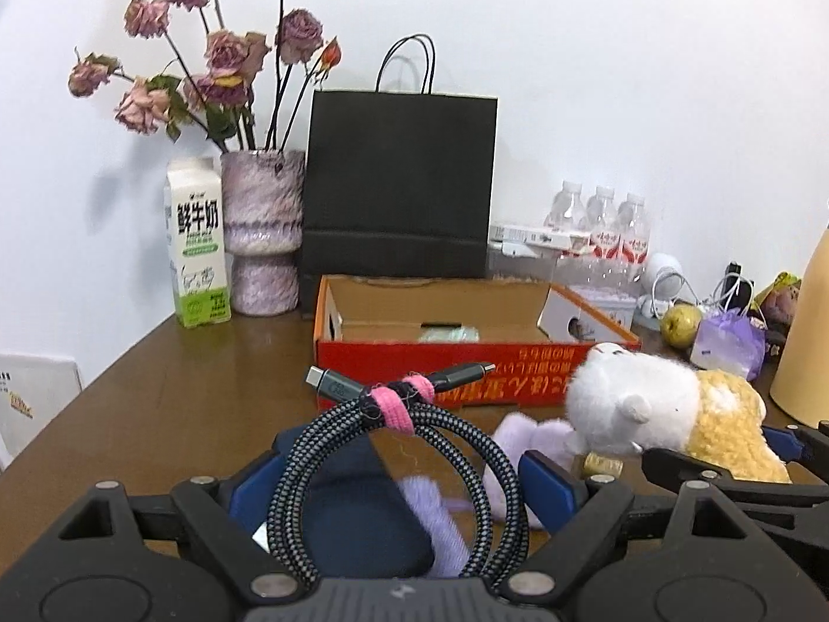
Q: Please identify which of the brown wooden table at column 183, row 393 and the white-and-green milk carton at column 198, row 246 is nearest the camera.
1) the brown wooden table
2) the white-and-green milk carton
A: 1)
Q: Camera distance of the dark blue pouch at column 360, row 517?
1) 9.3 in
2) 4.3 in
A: 1)
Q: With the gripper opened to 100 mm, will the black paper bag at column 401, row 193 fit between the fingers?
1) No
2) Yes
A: 1)
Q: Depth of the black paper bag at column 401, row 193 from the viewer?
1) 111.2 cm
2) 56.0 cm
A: 2)
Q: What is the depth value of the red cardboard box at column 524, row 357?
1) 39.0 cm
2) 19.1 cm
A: 1)
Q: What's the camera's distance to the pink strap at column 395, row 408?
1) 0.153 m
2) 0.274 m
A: 1)
